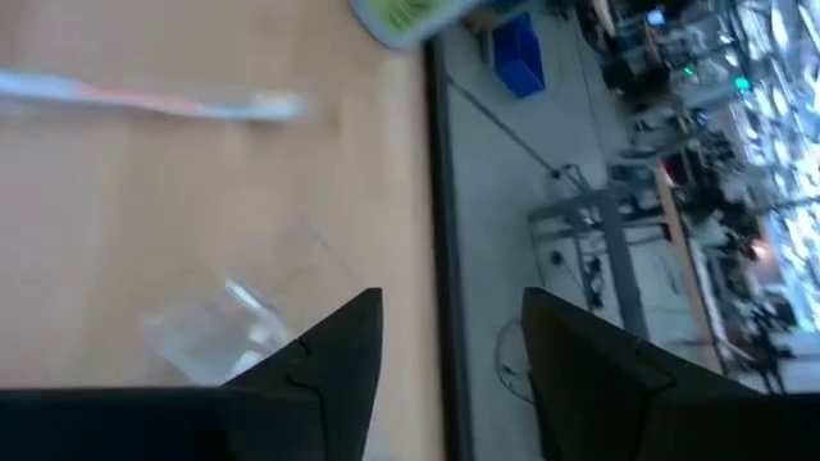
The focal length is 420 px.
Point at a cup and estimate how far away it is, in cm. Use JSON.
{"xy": [244, 320], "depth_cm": 23.4}
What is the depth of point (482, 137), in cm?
244.3
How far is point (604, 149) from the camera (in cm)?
465.7
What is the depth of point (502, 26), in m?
2.912
